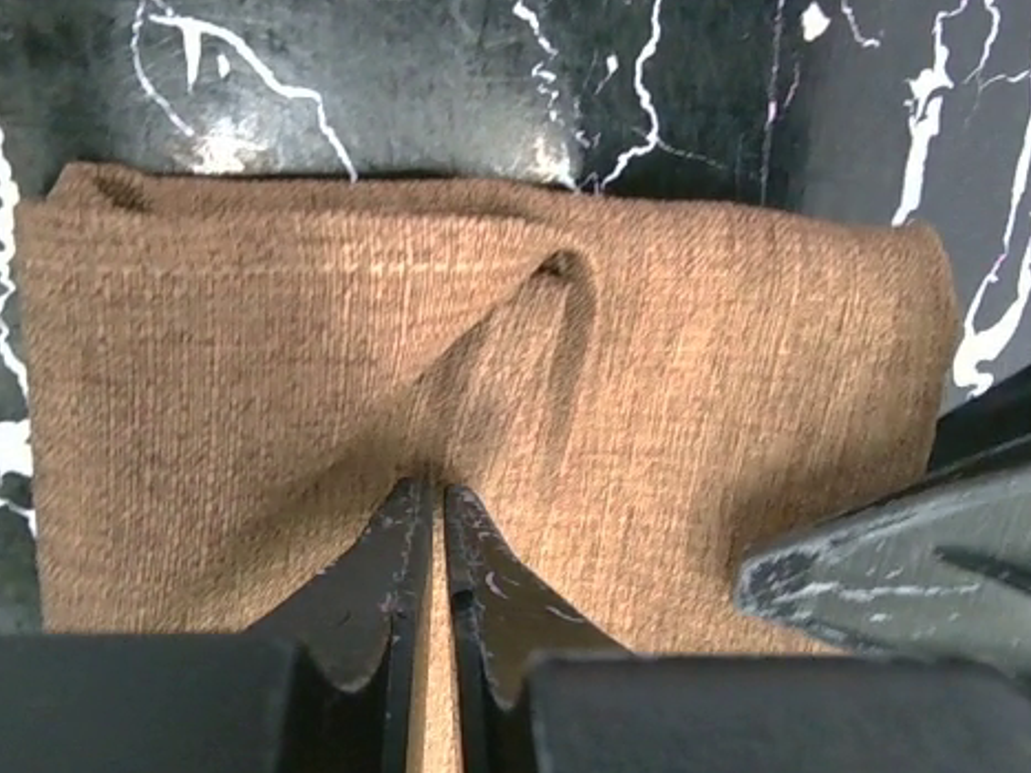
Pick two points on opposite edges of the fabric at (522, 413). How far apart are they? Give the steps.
Actual size ≈ 15.3 cm
Endpoints: (32, 395), (932, 429)
Apparent size = √((932 - 32)² + (429 - 395)²) = 901 px
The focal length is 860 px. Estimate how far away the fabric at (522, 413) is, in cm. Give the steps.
Depth = focal length × actual size / apparent size = 860 × 15.3 / 901 = 14.6 cm
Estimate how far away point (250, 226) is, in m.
0.12
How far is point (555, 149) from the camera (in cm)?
15.4
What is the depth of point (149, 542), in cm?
13.4
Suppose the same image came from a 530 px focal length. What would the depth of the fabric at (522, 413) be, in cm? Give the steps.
Depth = focal length × actual size / apparent size = 530 × 15.3 / 901 = 9.0 cm
